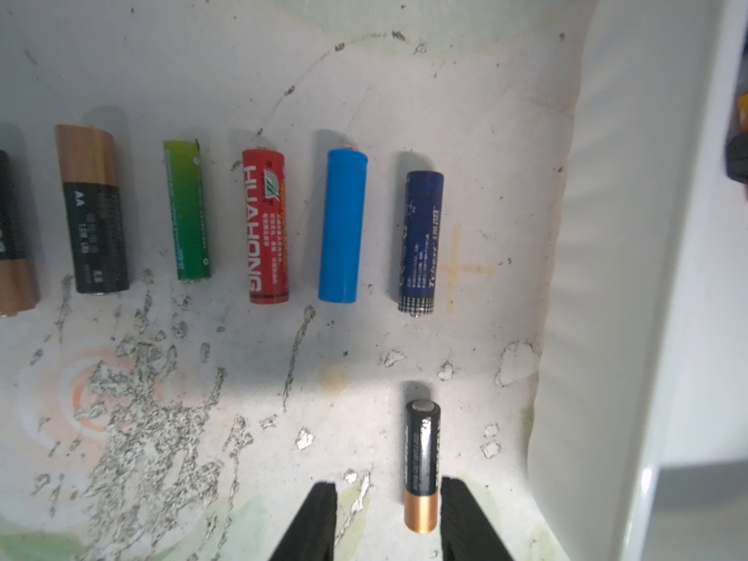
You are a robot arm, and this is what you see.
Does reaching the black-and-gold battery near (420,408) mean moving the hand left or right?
Right, that's it.
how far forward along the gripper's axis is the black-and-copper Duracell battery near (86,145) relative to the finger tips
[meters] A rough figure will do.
Around 0.05 meters forward.
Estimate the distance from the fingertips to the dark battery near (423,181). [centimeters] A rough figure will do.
My estimate: 9 centimeters.
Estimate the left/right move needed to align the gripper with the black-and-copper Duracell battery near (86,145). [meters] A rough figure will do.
Roughly 0.09 meters to the left.
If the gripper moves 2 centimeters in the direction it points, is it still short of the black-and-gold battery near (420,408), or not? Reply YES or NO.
YES.
